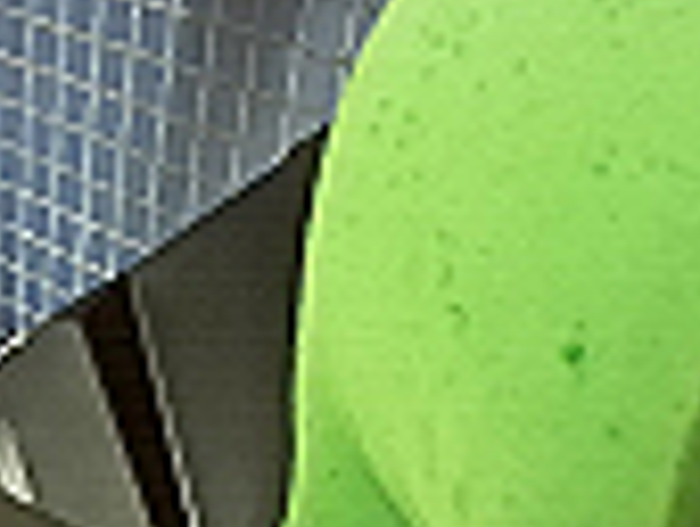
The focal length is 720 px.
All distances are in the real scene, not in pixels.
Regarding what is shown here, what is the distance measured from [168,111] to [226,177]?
9.8 cm

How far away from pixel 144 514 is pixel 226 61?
1.452 feet

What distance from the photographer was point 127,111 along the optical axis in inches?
32.25

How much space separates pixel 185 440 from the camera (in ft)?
1.638

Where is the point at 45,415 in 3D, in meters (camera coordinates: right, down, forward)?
(-0.219, 0.111, 0.533)

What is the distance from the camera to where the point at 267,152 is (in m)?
0.728

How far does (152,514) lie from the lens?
485 millimetres

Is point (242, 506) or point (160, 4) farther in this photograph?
point (160, 4)

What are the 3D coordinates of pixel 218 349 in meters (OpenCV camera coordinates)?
(-0.086, 0.058, 0.480)

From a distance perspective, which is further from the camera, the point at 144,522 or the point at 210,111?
the point at 210,111

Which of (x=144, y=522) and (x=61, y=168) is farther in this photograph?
(x=61, y=168)

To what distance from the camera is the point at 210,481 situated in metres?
0.484

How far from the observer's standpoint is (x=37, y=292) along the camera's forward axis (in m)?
0.972

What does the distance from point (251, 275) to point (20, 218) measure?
0.612 meters

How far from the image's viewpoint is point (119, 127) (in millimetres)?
830

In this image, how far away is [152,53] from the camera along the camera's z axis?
2.566ft
